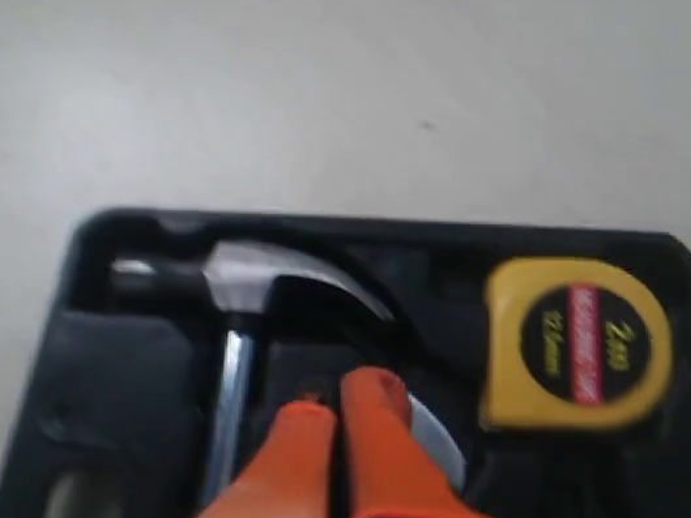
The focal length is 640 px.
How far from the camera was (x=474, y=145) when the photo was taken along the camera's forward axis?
262 millimetres

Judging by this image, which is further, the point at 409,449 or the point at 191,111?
the point at 191,111

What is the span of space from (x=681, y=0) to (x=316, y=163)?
18.1 centimetres

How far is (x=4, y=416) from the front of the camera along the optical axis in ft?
0.737

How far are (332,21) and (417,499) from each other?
24.7cm

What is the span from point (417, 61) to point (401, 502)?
0.232 metres

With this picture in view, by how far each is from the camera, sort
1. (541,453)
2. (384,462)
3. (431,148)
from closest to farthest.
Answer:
(384,462) → (541,453) → (431,148)

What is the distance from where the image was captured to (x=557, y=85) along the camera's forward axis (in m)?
0.272

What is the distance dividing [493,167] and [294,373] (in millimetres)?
120

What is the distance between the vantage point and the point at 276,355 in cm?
19.9

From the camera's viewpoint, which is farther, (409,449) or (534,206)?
(534,206)

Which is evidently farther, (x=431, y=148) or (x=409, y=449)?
(x=431, y=148)

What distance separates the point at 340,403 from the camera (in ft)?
0.337

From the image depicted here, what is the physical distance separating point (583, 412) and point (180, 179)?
16.9cm

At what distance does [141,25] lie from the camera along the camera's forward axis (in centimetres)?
28.4

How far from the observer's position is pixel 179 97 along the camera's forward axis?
271 millimetres

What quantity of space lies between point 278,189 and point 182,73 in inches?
2.77

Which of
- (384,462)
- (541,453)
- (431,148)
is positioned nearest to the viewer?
(384,462)

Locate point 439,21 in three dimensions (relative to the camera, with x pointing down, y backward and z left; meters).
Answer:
(-0.105, -0.284, -0.042)

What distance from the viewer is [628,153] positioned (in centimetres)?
26.0

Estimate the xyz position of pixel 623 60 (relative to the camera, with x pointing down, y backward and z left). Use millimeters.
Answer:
(-85, -276, -119)

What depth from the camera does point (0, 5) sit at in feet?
0.945

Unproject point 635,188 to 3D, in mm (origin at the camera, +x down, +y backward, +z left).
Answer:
(-28, -254, -114)
